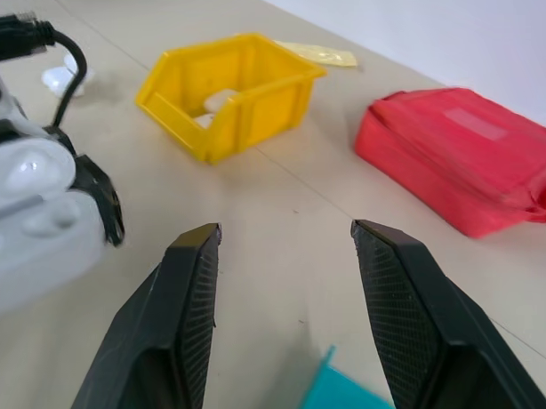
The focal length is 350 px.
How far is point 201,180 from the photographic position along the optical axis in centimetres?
36.3

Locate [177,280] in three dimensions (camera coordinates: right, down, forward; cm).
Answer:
(-1.8, 1.4, 6.7)

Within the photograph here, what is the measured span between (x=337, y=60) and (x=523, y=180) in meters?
0.39

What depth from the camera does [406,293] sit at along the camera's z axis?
66 millimetres

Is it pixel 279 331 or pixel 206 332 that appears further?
pixel 279 331

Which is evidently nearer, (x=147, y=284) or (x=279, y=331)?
(x=147, y=284)

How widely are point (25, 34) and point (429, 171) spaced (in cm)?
36.1

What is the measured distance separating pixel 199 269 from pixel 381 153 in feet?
1.25

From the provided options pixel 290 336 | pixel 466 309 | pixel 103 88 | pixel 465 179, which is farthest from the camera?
pixel 103 88

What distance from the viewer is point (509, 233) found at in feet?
1.24

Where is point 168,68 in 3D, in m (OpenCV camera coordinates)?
(-0.116, -0.151, 0.386)

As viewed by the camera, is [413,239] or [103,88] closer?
[413,239]

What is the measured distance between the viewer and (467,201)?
0.36 metres

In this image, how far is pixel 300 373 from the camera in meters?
0.24

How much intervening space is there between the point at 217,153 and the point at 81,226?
258mm

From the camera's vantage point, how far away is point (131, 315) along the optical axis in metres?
0.06

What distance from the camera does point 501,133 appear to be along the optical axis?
404 mm

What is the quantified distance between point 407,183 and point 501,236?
11.0 cm

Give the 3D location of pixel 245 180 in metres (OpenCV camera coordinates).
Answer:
(-0.029, -0.026, 0.374)

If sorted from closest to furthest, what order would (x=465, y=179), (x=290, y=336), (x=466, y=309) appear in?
(x=466, y=309), (x=290, y=336), (x=465, y=179)

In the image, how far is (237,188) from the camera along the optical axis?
14.30 inches

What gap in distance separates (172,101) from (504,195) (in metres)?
0.37

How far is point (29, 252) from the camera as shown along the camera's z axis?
109mm
